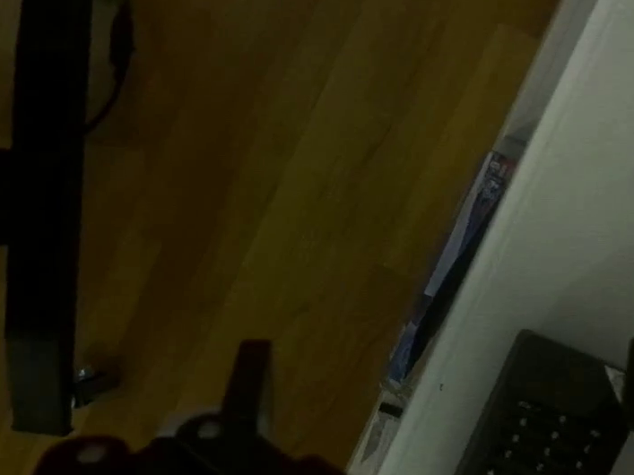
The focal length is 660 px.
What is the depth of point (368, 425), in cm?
79.2
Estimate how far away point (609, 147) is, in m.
0.274
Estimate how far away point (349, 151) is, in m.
0.884
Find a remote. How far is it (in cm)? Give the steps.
Pixel: (531, 426)
Edges: (484, 412), (611, 468)
Size in the image = √((611 - 484)² + (468 - 412)²) = 139 px
Actual size ≈ 5.7 cm
Distance from the camera = focal length · actual size / size in the image = 660 · 5.7 / 139 = 27.1 cm
